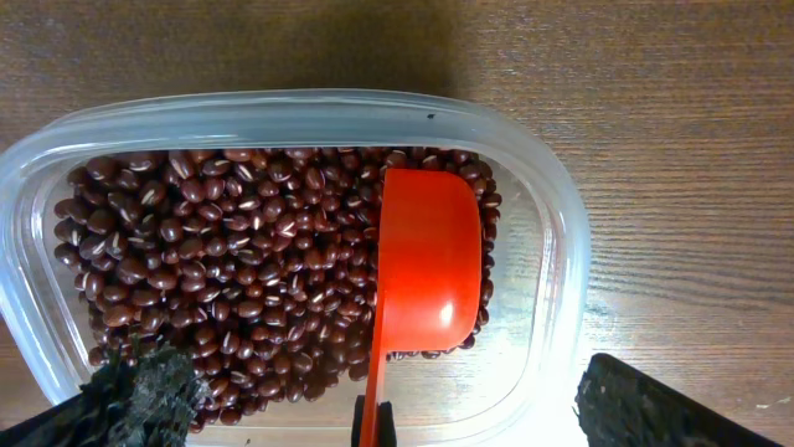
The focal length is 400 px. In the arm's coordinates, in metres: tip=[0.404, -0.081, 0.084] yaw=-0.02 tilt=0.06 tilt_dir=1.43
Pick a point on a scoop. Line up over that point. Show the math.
Scoop: pixel (428, 243)
Going straight down, the gripper lands at: (392, 318)
Offset right in the picture ≈ 0.011 m
Offset up in the picture ≈ 0.021 m
Picture right, in the arm's axes = (cos(yaw), sin(yaw)) = (cos(-0.02), sin(-0.02)) = (1.000, -0.020)
Picture up, in the arm's axes = (-sin(yaw), cos(yaw)) = (0.020, 1.000)
Move = offset right * picture right + offset up * picture up = 0.011 * (1.000, -0.020) + 0.021 * (0.020, 1.000) = (0.011, 0.021) m
Goal = tip + move = (0.404, -0.081) + (0.011, 0.021) = (0.415, -0.060) m
Length of the move = sqrt(0.011^2 + 0.021^2) = 0.024 m
Lined up to begin with (within 0.02 m)? 0.024 >= 0.02, so no
